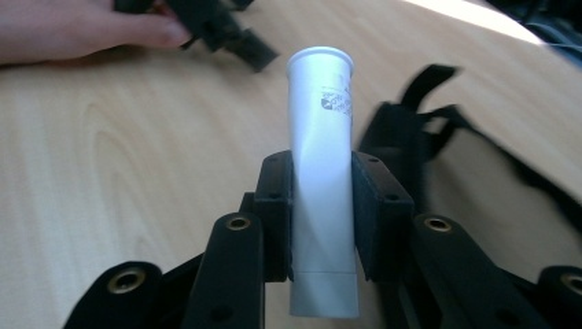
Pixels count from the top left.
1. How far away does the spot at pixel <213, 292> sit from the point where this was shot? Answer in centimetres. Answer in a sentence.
The camera is separated from the spot at pixel <213, 292> by 5.2 centimeters.
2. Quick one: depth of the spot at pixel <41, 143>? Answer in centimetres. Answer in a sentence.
The depth of the spot at pixel <41, 143> is 20.1 centimeters.
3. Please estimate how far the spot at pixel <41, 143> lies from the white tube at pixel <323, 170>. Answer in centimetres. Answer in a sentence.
The spot at pixel <41, 143> and the white tube at pixel <323, 170> are 20.9 centimeters apart.
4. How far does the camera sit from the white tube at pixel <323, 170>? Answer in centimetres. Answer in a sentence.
The camera's distance to the white tube at pixel <323, 170> comes out to 9.4 centimeters.
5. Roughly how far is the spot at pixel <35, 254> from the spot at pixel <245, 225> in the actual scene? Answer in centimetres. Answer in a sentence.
The distance from the spot at pixel <35, 254> to the spot at pixel <245, 225> is 16.4 centimeters.
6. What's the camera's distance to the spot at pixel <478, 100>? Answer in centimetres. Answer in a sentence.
The spot at pixel <478, 100> has a depth from the camera of 28.7 centimeters.
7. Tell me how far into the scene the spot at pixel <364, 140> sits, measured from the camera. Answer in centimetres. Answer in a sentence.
The spot at pixel <364, 140> has a depth from the camera of 18.1 centimeters.
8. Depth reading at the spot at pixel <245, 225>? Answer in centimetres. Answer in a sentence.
From the viewpoint of this photo, the spot at pixel <245, 225> is 7.2 centimeters away.
